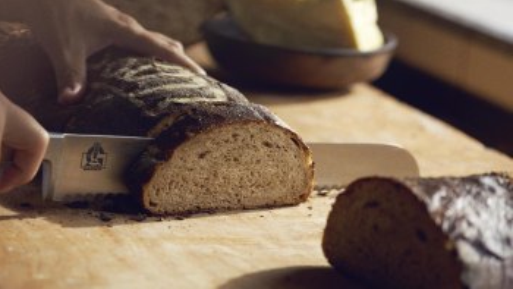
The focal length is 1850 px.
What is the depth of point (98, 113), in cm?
124.3
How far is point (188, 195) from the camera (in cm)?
119.5
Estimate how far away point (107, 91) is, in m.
1.259
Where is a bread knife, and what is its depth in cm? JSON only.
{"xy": [120, 151], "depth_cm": 118.7}
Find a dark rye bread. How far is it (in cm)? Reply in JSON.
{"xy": [159, 109], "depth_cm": 121.1}
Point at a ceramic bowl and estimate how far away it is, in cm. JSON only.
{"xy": [292, 59], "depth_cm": 144.8}
